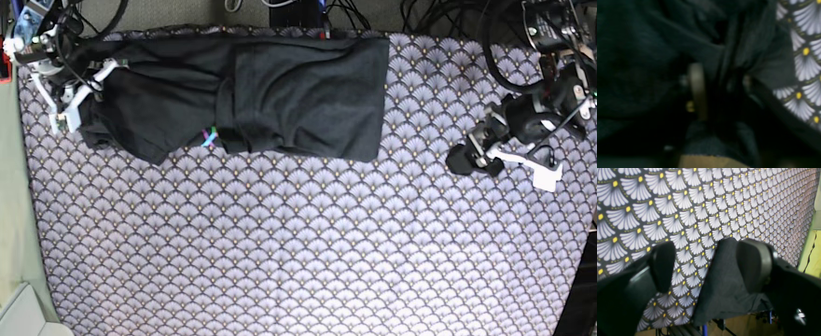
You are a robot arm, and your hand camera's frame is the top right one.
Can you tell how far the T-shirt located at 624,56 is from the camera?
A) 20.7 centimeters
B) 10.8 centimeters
B
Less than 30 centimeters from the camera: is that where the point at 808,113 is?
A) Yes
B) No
A
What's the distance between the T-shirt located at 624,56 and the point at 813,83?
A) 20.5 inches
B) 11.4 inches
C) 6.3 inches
C
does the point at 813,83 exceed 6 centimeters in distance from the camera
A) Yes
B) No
A
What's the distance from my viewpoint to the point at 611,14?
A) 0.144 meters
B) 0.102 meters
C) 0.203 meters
B
